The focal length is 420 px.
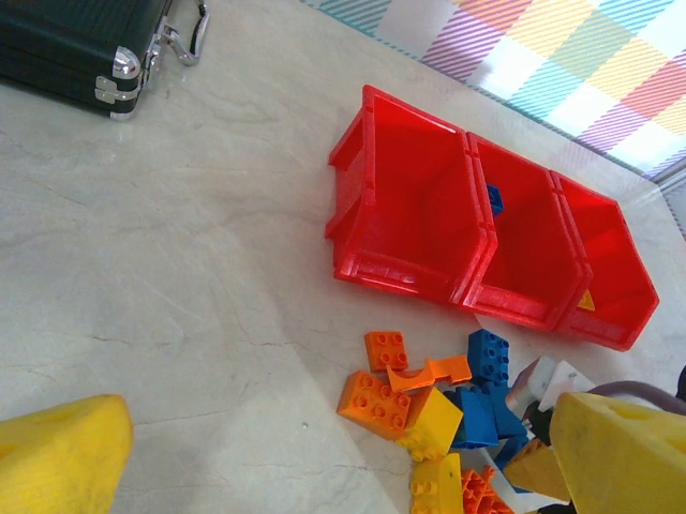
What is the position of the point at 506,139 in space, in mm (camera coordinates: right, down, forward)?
(258, -180, 636)

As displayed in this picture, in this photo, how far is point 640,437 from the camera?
6.9 centimetres

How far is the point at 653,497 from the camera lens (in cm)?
6.5

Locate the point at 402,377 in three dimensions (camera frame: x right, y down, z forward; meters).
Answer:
(0.049, 0.088, 0.311)

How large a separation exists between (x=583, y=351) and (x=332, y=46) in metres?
0.481

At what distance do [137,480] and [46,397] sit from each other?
2.75 inches

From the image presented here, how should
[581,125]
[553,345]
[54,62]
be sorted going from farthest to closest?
1. [581,125]
2. [553,345]
3. [54,62]

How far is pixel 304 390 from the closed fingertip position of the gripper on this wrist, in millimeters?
225

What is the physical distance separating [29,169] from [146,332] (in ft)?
0.471

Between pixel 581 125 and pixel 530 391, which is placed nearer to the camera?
pixel 530 391

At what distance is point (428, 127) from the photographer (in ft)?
1.368

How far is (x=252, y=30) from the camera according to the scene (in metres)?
0.480

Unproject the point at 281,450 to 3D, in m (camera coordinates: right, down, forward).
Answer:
(-0.037, 0.128, 0.280)

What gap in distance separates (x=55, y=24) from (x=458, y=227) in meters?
0.344

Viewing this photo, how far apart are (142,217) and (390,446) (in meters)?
0.254

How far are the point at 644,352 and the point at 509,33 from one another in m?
0.483

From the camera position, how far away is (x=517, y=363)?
42.0cm

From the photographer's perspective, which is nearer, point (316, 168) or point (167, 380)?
point (167, 380)

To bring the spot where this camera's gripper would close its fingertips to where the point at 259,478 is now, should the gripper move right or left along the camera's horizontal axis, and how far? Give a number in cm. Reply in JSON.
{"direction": "left", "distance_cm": 5.0}

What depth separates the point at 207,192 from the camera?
0.350 metres

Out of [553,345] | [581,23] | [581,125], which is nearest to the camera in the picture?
[553,345]

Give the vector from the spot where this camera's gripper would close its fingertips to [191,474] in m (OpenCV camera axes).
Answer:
(-0.088, 0.095, 0.158)

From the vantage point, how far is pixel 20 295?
10.00 inches

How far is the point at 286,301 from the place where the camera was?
13.20 inches

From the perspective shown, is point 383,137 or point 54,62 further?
point 383,137

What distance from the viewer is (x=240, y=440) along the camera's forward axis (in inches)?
10.71

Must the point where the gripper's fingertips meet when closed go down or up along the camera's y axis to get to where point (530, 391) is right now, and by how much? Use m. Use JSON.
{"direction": "down", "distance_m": 0.041}
